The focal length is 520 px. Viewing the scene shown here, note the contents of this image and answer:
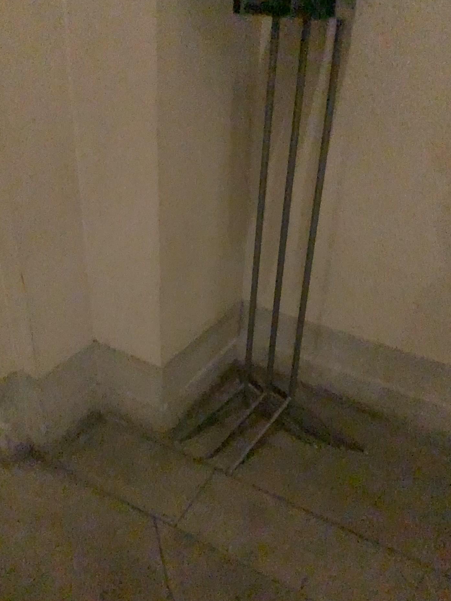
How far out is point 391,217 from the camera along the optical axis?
1780 mm

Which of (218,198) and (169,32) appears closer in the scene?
(169,32)

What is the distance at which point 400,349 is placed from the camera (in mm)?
1972

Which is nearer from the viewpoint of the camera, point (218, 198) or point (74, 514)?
point (74, 514)

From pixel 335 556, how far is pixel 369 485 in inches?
12.4

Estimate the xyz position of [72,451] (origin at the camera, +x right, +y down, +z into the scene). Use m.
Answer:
(-0.54, 0.54, 1.84)

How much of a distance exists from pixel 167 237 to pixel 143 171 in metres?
0.22

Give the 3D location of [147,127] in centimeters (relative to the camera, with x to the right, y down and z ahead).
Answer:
(-21, -47, 141)

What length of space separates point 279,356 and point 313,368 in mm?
153

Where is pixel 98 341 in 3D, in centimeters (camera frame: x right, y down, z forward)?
(-46, 15, 188)

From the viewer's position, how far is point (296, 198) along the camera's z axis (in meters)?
1.93

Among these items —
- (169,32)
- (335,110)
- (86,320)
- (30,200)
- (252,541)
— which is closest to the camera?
(169,32)

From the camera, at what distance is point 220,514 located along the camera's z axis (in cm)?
164

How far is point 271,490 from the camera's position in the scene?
5.69 feet

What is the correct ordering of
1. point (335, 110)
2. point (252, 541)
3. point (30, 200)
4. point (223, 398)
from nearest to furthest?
point (30, 200), point (252, 541), point (335, 110), point (223, 398)

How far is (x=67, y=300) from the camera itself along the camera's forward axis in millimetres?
1709

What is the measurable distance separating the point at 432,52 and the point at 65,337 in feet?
4.76

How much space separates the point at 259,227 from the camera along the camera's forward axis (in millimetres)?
1981

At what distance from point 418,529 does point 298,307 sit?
0.79 m

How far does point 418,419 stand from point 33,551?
144cm

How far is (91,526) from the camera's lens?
5.19 ft

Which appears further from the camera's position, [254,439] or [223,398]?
[223,398]

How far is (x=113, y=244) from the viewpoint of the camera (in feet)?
5.44
